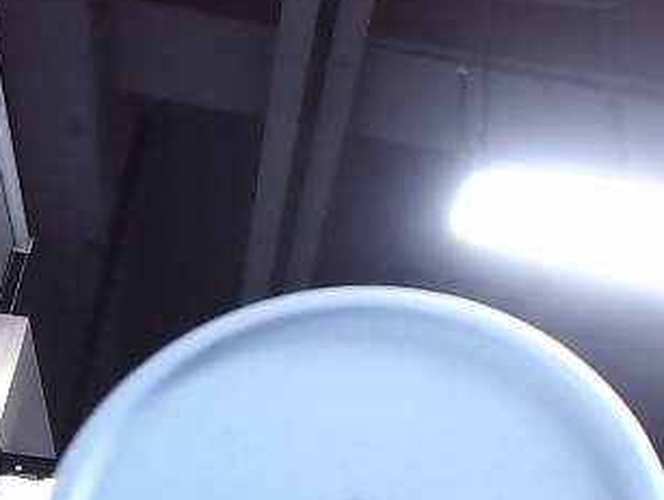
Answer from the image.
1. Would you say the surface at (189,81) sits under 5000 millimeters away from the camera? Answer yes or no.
Yes
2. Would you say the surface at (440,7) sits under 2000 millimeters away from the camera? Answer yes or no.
No
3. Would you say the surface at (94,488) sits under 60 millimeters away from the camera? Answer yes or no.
No
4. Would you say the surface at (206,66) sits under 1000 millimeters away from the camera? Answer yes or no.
No
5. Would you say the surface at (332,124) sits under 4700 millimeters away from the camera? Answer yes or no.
Yes
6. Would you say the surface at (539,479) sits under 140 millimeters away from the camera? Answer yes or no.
Yes
